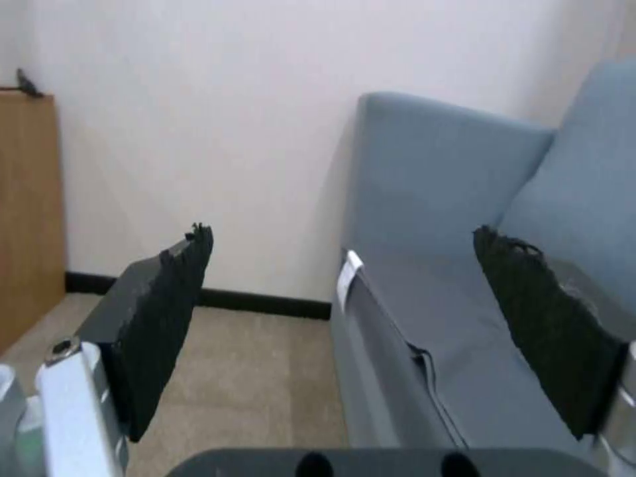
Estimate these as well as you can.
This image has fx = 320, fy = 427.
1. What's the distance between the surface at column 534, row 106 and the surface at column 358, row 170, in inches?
about 24.5 inches
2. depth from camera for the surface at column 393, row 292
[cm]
about 58.0 centimetres
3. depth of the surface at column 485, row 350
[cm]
about 45.4 centimetres
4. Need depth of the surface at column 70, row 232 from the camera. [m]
about 0.947 metres
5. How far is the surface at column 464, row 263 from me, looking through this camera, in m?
about 0.826 metres
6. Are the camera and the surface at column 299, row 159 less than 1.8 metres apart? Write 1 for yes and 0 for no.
1
